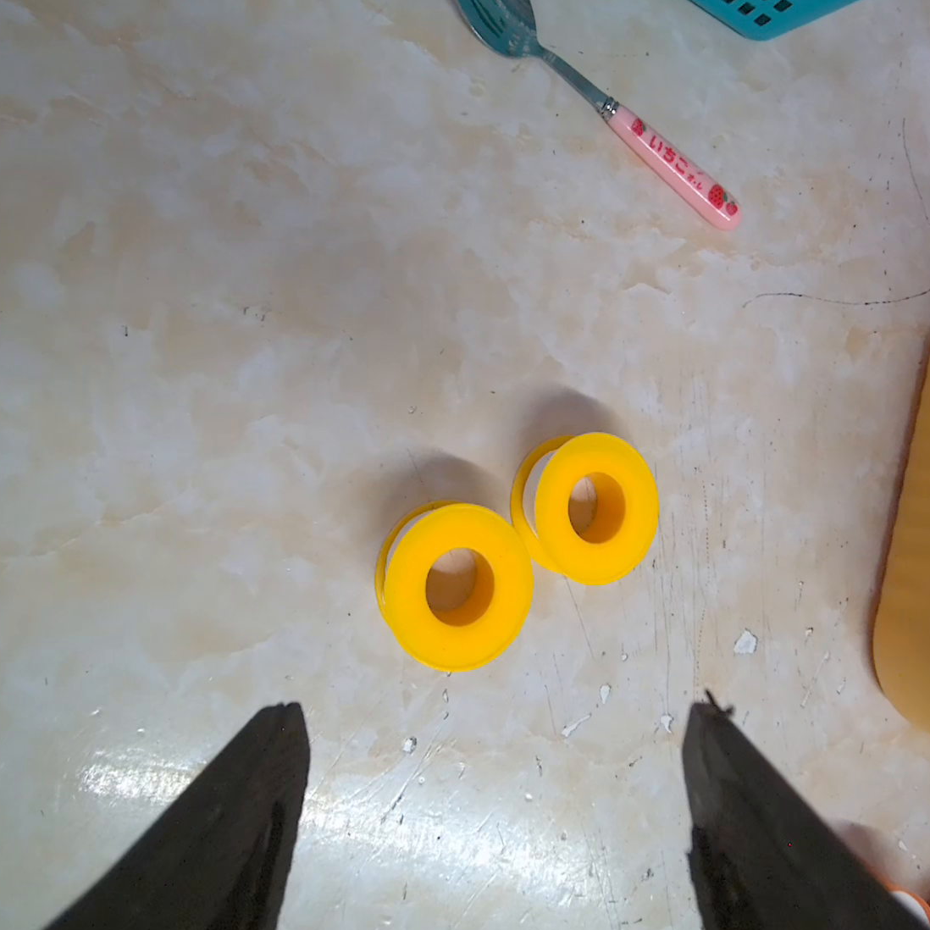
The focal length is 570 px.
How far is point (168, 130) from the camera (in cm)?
21.0
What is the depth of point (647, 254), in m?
0.270
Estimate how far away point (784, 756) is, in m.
0.276
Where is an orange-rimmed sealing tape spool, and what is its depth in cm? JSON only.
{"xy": [455, 639], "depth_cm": 20.5}
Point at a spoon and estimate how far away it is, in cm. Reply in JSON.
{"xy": [495, 3], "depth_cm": 23.9}
